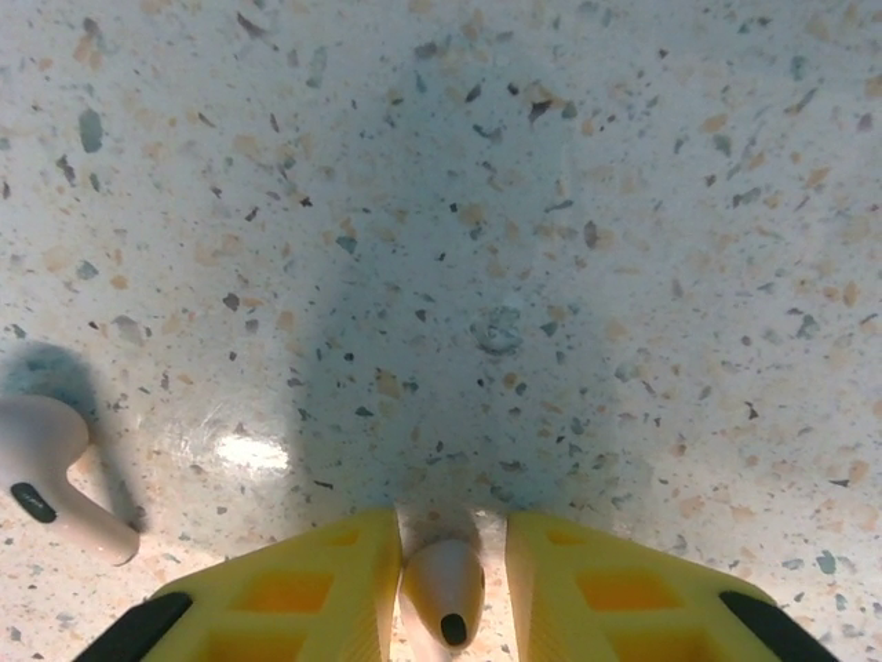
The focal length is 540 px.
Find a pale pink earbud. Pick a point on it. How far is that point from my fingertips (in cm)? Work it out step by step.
Where the fingertips would meet: at (451, 537), depth ~ 9.3 cm
Pale pink earbud: at (44, 435), depth ~ 7.8 cm
Forward = object depth - fingertip depth = 7.8 - 9.3 = -1.5 cm
Right of the fingertips ~ -5.9 cm
Down from the fingertips ~ -2.0 cm
Straight-line distance = sqrt(forward**2 + right**2 + down**2) = sqrt((-1.5)**2 + (-5.9)**2 + (-2.0)**2) = 6.4 cm
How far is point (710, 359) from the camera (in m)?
0.083
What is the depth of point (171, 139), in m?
0.074
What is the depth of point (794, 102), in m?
0.072
